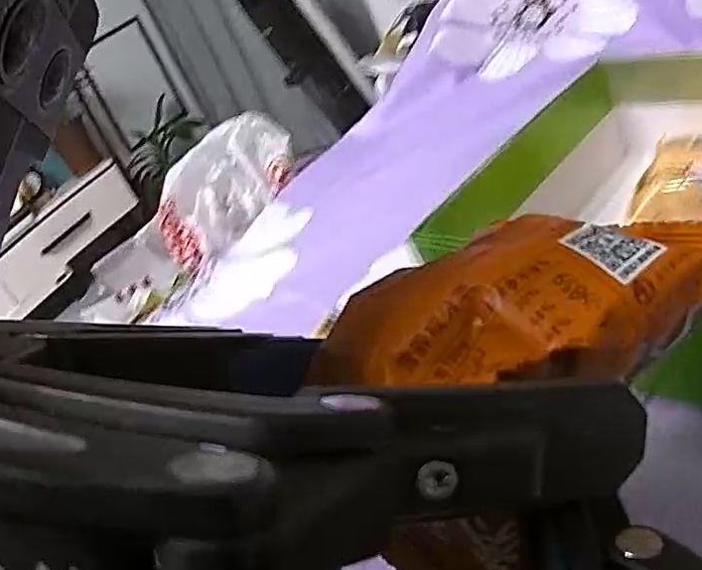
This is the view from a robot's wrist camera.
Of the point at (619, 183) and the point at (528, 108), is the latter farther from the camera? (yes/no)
yes
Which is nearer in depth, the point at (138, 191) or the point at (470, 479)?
the point at (470, 479)
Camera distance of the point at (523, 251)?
4.3in
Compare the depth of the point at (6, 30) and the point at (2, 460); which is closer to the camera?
the point at (2, 460)
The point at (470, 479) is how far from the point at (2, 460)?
2.0in
